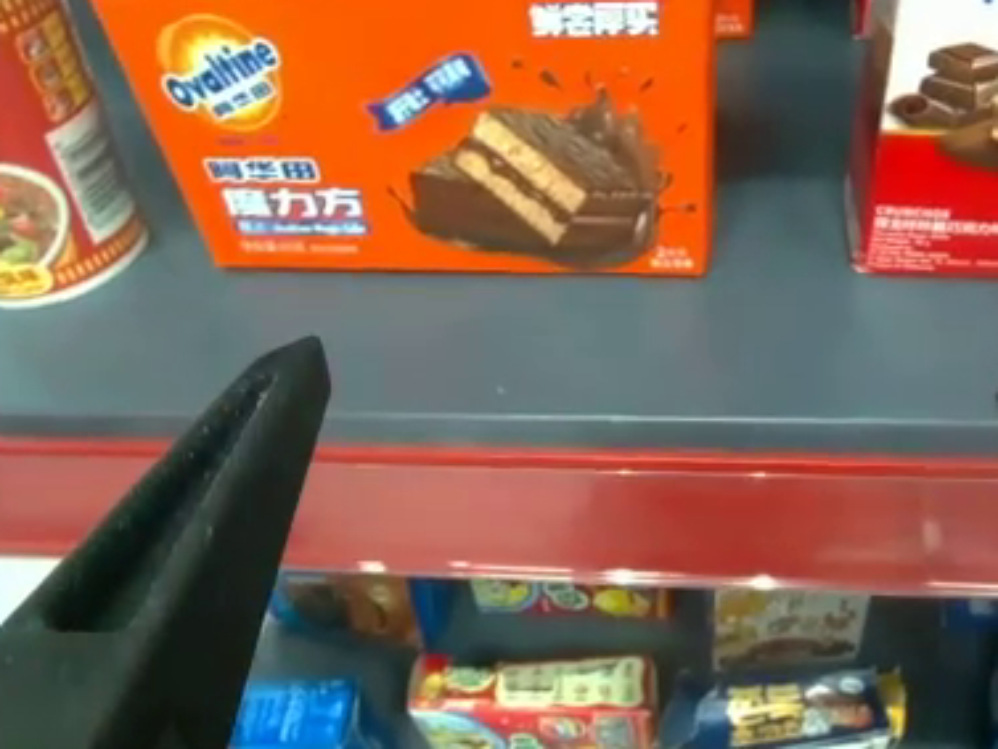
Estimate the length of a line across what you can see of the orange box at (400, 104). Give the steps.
Real span ≈ 16.8 cm
Edges: (141, 104), (713, 104)
Span in the image = 713 − 141 = 572 px
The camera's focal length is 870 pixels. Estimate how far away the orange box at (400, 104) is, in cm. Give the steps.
Distance from the camera = focal length × real span / span in the image = 870 × 16.8 / 572 = 25.6 cm
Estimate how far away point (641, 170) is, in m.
0.254
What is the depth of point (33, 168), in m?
0.268
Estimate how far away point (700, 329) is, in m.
0.260
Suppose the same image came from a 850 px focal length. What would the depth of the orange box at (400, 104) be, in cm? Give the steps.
Distance from the camera = focal length × real span / span in the image = 850 × 16.8 / 572 = 25.0 cm
